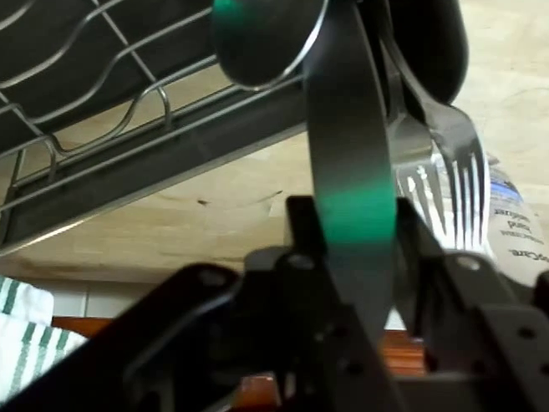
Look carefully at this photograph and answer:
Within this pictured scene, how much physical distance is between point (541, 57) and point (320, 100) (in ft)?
1.240

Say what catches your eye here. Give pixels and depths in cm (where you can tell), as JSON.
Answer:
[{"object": "metal knife", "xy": [347, 112], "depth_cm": 15.2}, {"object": "spoon", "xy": [271, 3]}]

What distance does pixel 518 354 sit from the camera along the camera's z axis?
0.095 metres

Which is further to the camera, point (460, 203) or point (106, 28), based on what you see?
point (106, 28)

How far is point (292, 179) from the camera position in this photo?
1.758 ft

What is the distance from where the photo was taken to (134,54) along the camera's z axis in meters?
0.362

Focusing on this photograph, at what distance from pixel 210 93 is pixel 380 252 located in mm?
267

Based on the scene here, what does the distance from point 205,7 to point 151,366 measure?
0.291 meters

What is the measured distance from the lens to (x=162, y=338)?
10.2 cm

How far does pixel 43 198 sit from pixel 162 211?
16.1 cm

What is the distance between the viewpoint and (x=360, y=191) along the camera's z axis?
0.495 feet

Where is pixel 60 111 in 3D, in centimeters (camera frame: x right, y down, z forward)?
(-12.5, -5.5, 34.9)

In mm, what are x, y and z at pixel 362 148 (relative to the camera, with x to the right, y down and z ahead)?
(21, -14, 151)

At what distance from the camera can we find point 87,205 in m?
0.371

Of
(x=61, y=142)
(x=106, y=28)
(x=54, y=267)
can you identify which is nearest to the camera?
(x=106, y=28)

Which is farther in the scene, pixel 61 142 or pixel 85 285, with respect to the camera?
pixel 85 285

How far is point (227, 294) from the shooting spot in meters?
0.116

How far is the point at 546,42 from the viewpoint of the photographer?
460 mm
